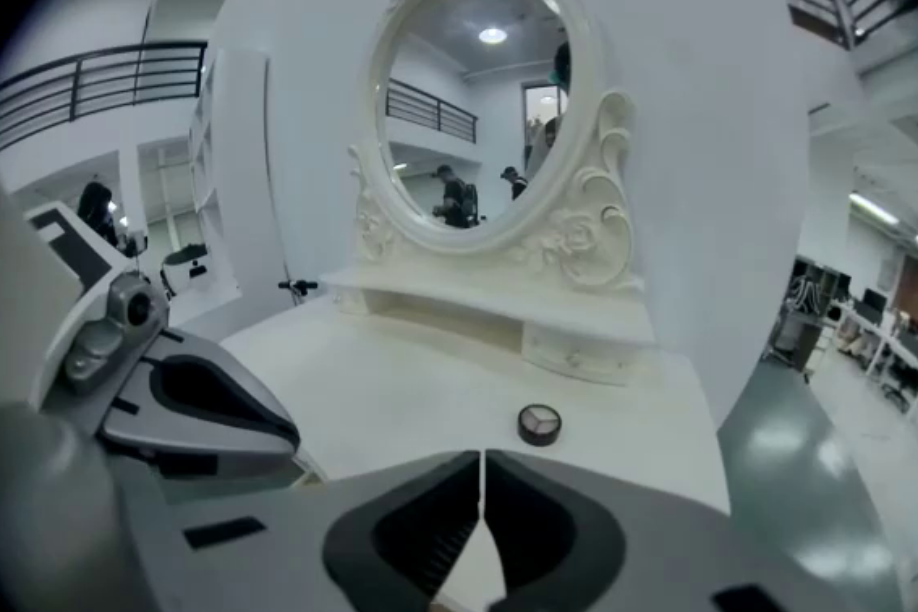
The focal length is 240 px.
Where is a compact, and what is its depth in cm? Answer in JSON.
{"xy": [538, 423], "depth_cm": 25.2}
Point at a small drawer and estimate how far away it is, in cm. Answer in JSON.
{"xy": [570, 352], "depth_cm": 32.8}
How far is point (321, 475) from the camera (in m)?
0.201
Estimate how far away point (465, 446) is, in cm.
24.5
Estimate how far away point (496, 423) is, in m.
0.275
